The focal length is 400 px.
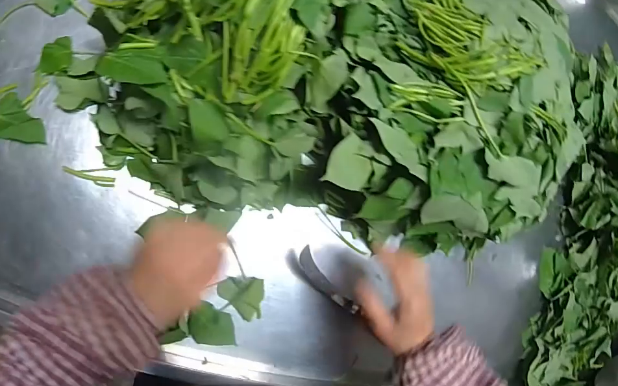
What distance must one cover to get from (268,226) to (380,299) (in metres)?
0.178

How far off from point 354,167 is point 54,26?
428 mm

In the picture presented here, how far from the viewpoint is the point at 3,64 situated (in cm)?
38.7

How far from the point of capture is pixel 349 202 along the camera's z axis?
546mm

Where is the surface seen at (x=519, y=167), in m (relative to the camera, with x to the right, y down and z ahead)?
(0.252, -0.029, 0.427)

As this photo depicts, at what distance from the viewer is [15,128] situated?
0.390 metres

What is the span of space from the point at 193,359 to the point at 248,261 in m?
0.151

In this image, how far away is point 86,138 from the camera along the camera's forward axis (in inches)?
16.94

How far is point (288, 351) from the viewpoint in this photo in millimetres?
520

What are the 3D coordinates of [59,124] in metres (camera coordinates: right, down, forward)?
(-0.304, -0.085, 0.417)

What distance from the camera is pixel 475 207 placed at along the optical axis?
17.46 inches

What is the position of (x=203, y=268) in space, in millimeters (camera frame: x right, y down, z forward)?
(-97, 71, 358)

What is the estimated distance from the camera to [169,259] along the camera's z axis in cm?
33.9

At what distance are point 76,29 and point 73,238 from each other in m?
0.275

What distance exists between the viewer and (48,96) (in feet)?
1.341

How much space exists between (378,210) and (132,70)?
1.008 ft

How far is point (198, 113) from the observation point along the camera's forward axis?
36.0 cm
